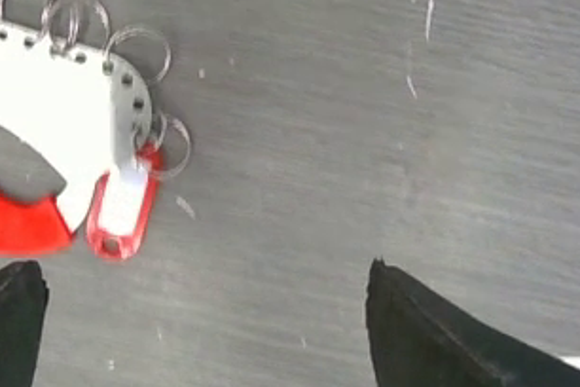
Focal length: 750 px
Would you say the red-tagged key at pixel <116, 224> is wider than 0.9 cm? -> yes
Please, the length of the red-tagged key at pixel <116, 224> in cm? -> 4.1 cm
